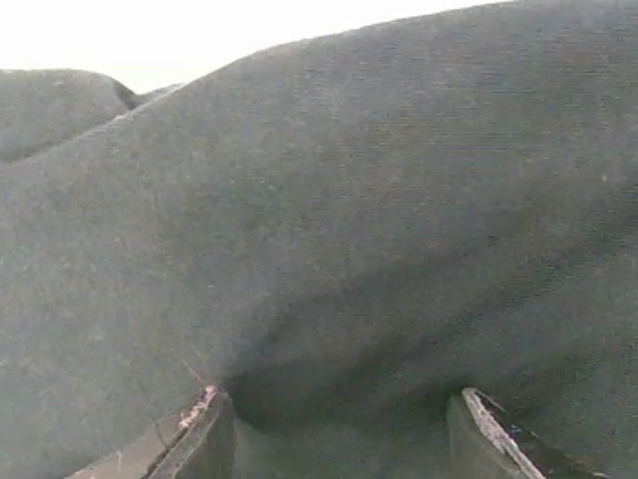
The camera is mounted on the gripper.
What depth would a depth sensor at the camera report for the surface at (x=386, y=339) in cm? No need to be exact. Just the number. 14
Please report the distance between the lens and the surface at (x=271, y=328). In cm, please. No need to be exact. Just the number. 14
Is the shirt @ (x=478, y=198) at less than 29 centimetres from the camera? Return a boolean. True
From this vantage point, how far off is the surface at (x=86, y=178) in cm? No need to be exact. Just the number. 15
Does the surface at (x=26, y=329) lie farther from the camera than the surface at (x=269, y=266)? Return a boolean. True
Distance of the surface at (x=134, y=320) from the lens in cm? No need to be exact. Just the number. 15
